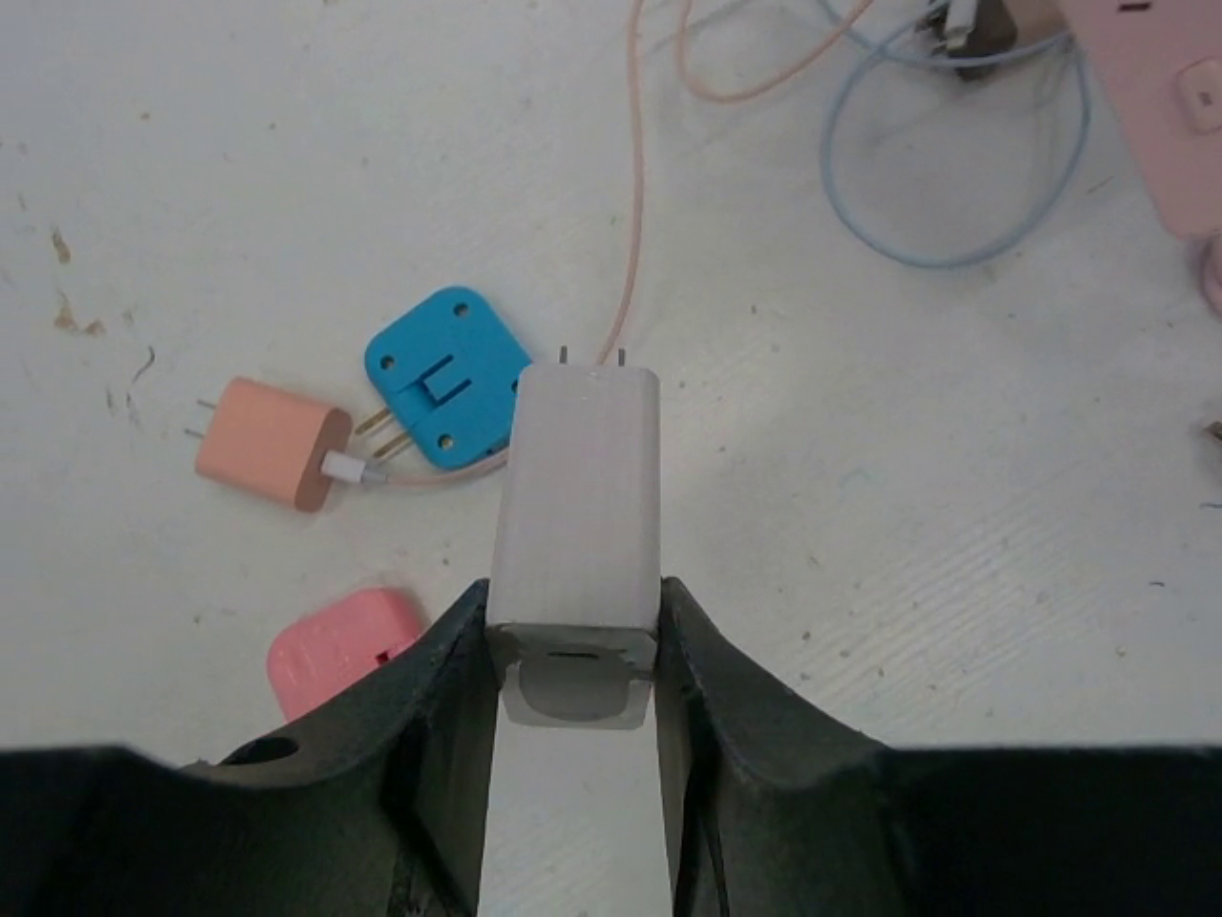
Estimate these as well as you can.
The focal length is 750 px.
**Question:** Zoomed in at the bottom of this image and scrolling up, which of the white plug block at (575,597) or the blue square adapter comes into view first?
**Answer:** The white plug block

**Question:** Seen from the reverse side of a transparent slide of this photo, which side of the white plug block at (575,597) is the pink charger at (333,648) on: right or left?
**Answer:** Right

**Question:** To crop the white plug block at (575,597) out of this picture while leaving the pink charger in, which edge, right or left, should the crop come from?
**Answer:** Right

